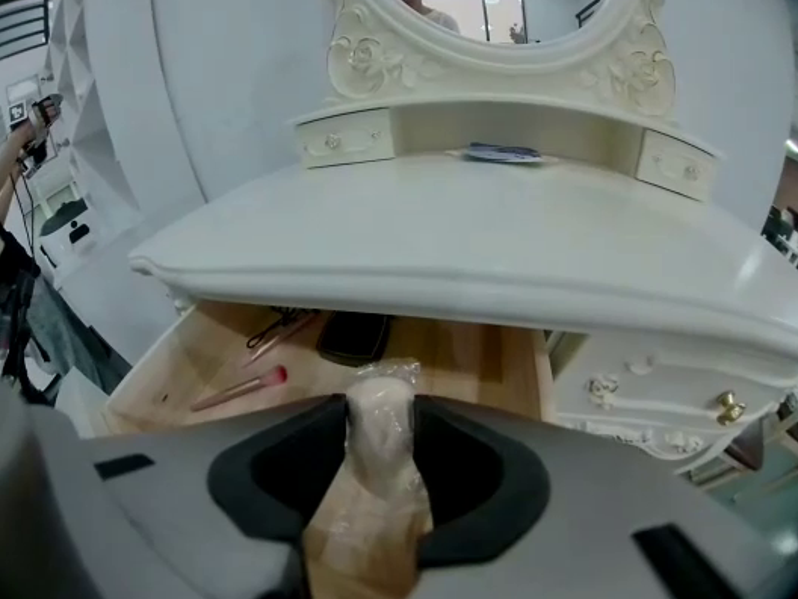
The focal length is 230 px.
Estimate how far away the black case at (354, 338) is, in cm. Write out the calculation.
True size ≈ 7.0 cm
Opposite edges: (322, 334), (385, 343)
Size in the image = √((385 - 322)² + (343 - 334)²) = 64 px
Distance = focal length · true size / size in the image = 230 · 7.0 / 64 = 25.2 cm
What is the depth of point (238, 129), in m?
0.534
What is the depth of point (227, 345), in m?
0.238
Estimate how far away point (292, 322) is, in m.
0.265
